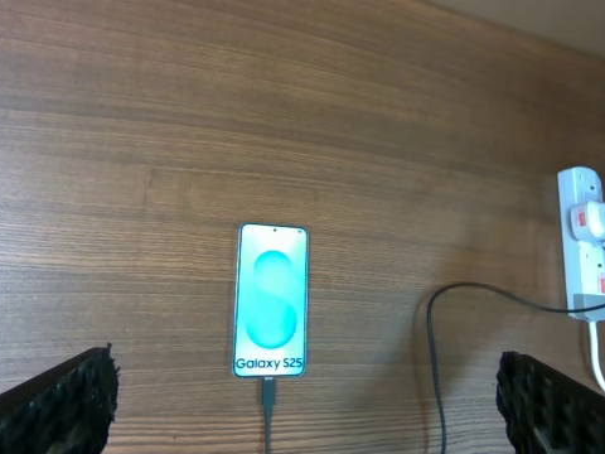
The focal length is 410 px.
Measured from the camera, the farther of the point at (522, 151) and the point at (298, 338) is the point at (522, 151).
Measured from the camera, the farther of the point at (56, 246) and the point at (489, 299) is the point at (489, 299).
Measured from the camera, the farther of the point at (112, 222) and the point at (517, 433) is the point at (112, 222).
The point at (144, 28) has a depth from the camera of 417 mm.
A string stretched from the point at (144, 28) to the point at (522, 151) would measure 493 mm.
